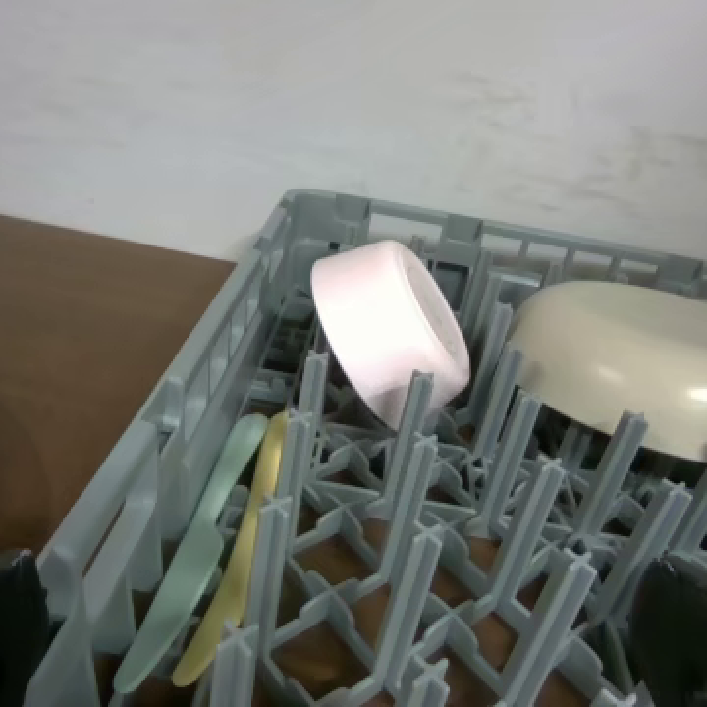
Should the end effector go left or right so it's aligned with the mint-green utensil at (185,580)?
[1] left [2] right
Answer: 1
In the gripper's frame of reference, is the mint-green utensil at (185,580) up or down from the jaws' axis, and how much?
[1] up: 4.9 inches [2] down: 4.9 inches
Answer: 2
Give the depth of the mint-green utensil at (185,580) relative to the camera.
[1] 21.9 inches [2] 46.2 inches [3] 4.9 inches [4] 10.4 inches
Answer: 4
